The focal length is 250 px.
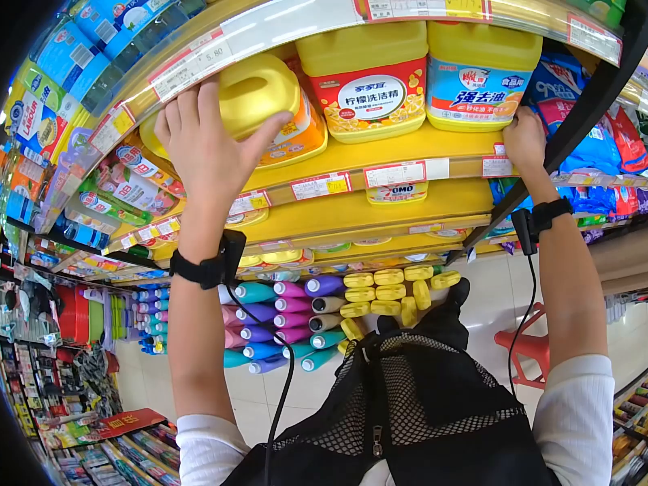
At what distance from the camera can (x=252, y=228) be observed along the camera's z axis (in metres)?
0.717

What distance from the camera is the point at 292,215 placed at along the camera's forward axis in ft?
2.192

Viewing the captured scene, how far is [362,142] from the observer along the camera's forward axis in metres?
0.347

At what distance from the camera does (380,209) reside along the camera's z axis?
0.604 metres

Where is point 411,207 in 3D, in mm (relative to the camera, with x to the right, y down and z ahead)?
(216, -89, 586)

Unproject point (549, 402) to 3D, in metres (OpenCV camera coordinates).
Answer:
(0.214, 0.157, 0.125)

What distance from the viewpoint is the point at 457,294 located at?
118.5 cm

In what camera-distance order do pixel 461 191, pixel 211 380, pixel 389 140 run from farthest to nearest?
pixel 461 191 > pixel 389 140 > pixel 211 380

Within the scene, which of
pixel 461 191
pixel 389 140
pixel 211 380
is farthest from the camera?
pixel 461 191

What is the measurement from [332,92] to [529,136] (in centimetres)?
28.0

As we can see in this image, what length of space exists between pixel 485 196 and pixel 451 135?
1.009 ft

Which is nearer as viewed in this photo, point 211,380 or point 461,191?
point 211,380

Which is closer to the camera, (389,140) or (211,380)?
(211,380)

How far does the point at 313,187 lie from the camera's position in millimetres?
380

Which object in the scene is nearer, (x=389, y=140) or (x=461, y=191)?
(x=389, y=140)

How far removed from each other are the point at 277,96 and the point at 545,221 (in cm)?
33.7

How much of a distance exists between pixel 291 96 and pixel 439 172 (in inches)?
9.39

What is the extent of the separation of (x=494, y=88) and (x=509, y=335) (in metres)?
1.424

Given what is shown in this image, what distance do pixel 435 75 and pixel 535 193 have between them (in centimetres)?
20.2

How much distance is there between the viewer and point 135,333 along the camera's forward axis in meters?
1.437

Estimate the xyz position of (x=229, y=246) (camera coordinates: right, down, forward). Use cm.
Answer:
(-11.7, 0.3, 29.3)

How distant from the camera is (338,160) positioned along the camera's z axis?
358 mm

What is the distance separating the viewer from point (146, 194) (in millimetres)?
384
